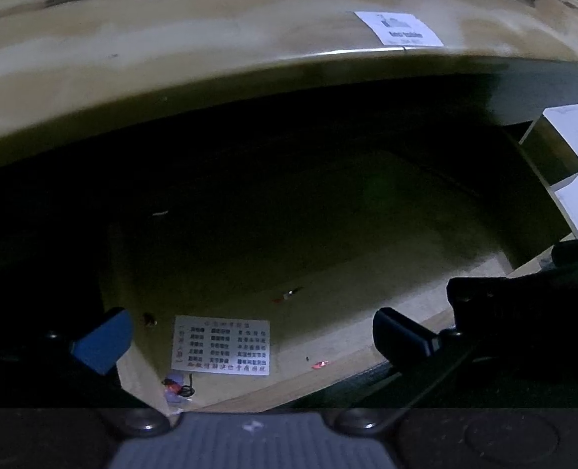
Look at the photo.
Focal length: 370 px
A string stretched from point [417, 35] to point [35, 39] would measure 19.8 cm.
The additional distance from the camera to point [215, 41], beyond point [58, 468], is 9.8 cm.
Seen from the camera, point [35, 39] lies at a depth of 13.6 cm.
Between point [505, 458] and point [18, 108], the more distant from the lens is point [18, 108].
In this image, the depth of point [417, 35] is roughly 16.4 cm.
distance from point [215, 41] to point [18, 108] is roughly 8.6 cm
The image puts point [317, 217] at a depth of 40.4 cm.
